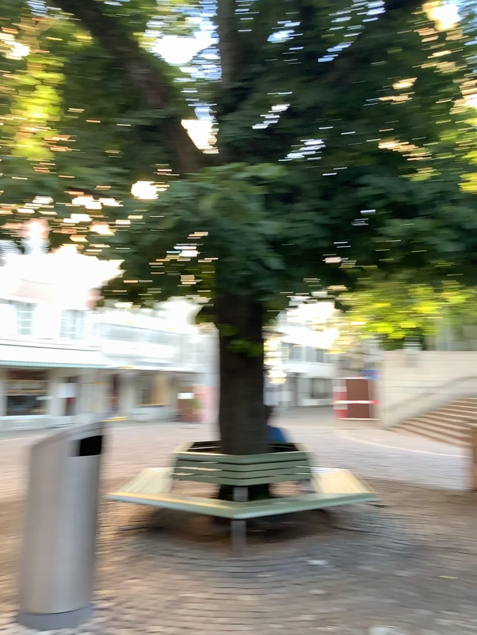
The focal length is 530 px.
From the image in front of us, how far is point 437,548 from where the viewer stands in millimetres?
4512

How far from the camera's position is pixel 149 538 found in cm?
470

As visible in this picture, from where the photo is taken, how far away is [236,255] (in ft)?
16.0

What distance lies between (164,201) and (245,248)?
0.97 meters

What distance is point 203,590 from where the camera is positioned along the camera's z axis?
3609mm

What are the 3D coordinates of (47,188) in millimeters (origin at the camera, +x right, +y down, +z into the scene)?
(-1449, -931, 4027)

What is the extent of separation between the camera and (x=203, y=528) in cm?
495

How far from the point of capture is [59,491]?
310 centimetres

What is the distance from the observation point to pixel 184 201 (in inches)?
153

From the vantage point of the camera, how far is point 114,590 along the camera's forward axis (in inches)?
142

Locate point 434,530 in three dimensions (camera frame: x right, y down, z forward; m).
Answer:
(1.86, 2.08, 4.98)

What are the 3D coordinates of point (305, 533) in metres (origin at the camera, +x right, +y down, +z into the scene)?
(0.62, 2.04, 4.84)

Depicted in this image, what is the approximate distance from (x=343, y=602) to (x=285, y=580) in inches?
19.4

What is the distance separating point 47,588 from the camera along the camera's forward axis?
3160 millimetres
